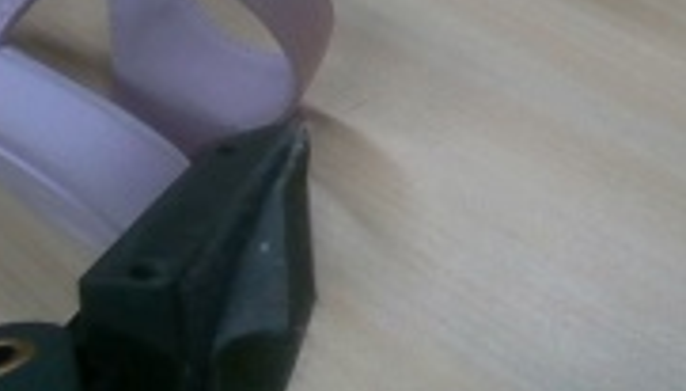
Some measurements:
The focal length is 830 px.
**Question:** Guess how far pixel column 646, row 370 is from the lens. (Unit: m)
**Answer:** Around 0.133 metres

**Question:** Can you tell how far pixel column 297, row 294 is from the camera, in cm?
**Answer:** Around 9.6 centimetres

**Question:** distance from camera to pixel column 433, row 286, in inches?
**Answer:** Around 6.0 inches

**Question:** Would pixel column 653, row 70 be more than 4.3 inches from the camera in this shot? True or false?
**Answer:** True

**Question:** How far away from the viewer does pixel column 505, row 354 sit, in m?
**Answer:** Around 0.142 metres

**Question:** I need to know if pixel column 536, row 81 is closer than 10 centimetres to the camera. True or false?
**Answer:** False

